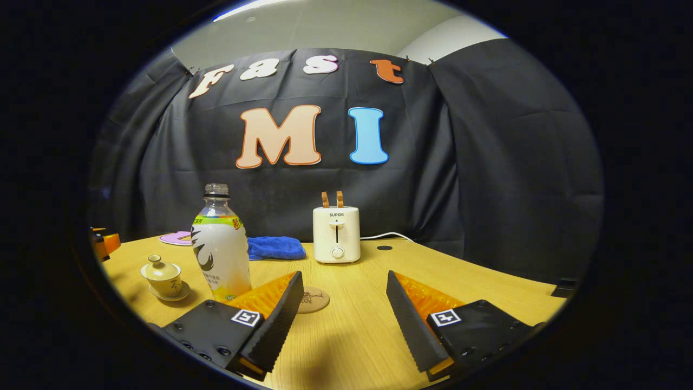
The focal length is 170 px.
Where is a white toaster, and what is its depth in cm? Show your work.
Pixel: (335, 220)
Edges: (313, 235), (359, 234)
Span in the image = sqrt((359 - 313)**2 + (235 - 234)**2) = 46 px
True span ~ 12.4 cm
Depth = focal length * true span / span in the image = 170 * 12.4 / 46 = 45.8 cm
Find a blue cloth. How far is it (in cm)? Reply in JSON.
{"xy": [266, 247], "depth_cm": 47.3}
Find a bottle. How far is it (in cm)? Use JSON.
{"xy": [217, 232], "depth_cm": 12.1}
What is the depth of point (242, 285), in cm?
13.3
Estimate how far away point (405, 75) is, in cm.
75.5
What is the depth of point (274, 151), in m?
0.657
